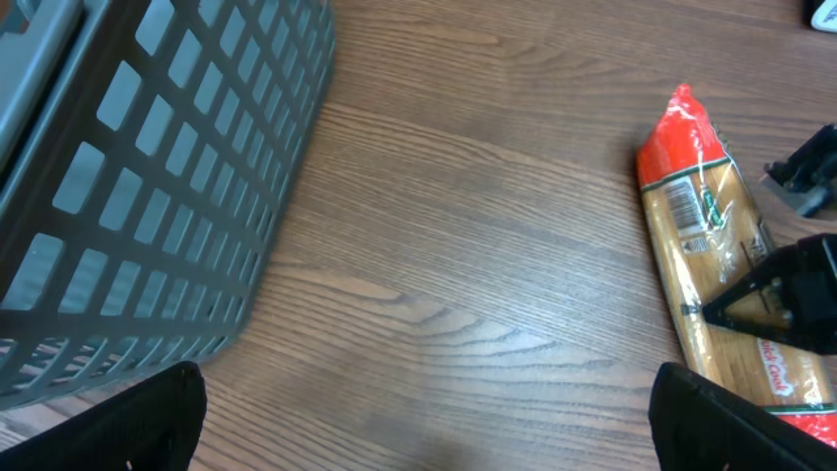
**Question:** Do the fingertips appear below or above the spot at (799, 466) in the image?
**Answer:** above

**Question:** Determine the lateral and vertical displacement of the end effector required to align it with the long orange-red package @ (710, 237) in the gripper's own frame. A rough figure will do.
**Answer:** right by 22 cm, down by 7 cm

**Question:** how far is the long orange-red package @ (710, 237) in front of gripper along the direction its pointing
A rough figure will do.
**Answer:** 22 cm

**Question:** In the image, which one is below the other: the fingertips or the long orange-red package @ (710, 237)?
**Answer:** the fingertips

